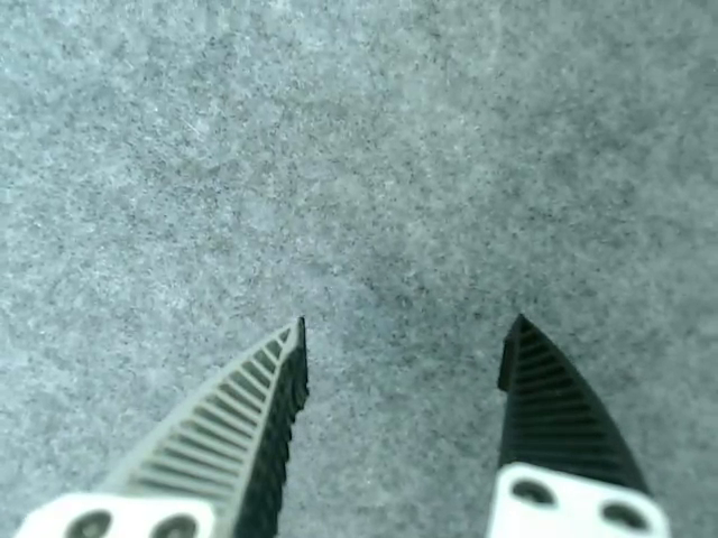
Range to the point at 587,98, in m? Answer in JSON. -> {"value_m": 0.168}
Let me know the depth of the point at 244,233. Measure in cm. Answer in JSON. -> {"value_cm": 16.4}
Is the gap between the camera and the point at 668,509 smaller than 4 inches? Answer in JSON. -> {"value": false}
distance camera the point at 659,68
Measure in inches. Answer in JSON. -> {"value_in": 6.7}
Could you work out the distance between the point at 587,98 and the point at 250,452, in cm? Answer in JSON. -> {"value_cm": 15.2}
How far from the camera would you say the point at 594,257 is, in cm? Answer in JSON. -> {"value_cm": 17.0}
